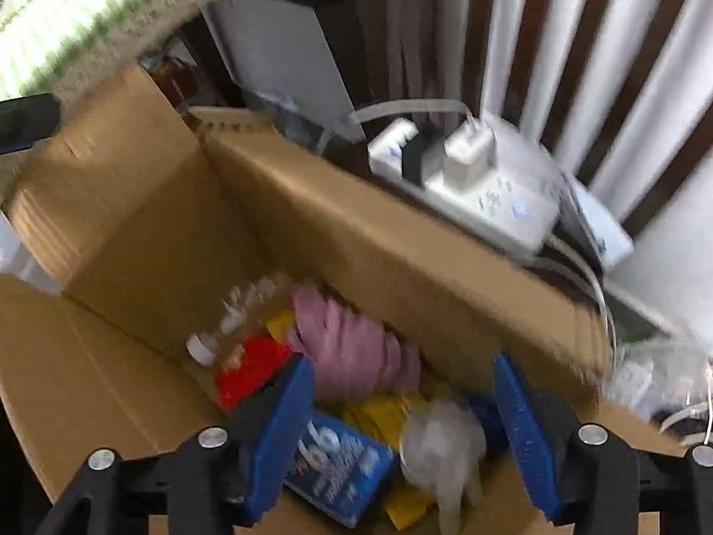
Can you tell whether the purple cloth at (358, 360) is broader than 80 mm?
yep

Estimate the real-world distance between the purple cloth at (358, 360) and the cardboard box at (148, 217). (Unit: millimeters) Just the number.
192

I need to know which of the purple cloth at (358, 360) and the cardboard box at (148, 217) is farther from the camera.
purple cloth

